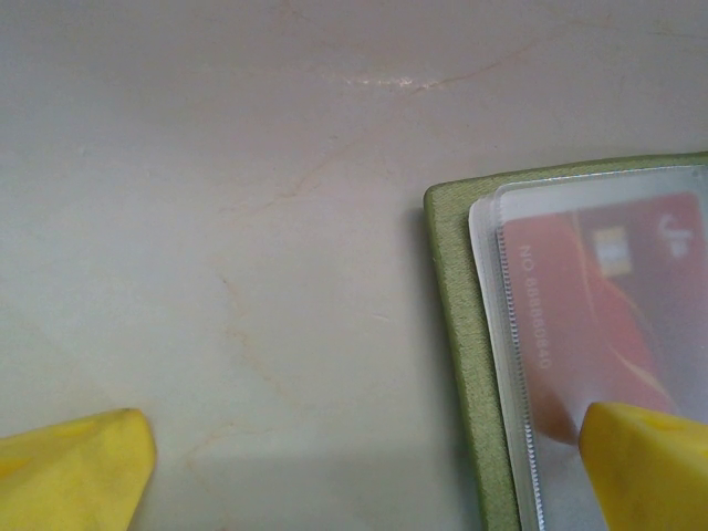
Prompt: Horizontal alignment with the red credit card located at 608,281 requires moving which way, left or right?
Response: right

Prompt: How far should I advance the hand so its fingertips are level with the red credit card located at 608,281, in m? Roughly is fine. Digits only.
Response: 0.02

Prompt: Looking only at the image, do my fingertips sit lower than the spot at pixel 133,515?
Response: no

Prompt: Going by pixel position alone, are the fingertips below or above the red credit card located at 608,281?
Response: below

